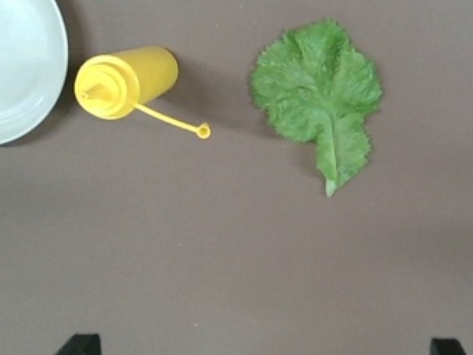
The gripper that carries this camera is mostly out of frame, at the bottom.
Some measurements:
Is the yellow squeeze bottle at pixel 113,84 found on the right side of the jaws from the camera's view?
No
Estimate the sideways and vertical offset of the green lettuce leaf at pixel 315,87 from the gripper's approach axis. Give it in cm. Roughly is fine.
Right: 2 cm; up: 7 cm
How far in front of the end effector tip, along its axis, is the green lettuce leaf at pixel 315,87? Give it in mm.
Approx. 378 mm
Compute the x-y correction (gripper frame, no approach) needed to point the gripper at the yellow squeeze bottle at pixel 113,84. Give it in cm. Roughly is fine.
Left: 13 cm; up: 8 cm
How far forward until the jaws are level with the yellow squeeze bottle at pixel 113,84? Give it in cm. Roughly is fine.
Approx. 25 cm
